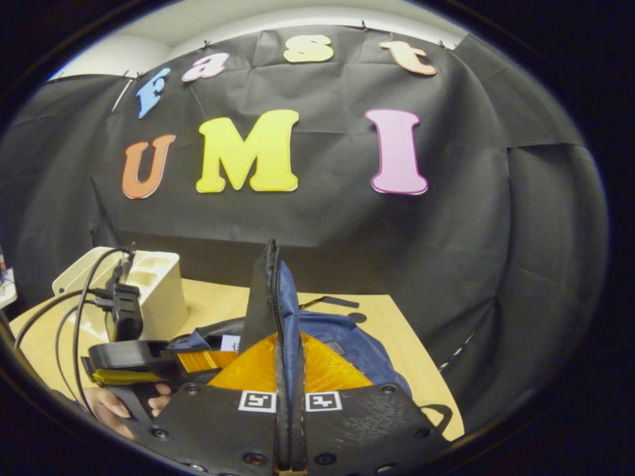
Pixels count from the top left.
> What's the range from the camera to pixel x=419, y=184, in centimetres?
53.0 cm
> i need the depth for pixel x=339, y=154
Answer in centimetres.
57.8 cm
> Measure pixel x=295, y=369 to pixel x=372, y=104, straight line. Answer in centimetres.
73.0 cm
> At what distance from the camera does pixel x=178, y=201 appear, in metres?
0.648 m
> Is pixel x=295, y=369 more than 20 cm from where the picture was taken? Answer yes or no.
no
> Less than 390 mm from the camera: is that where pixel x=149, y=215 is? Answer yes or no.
no
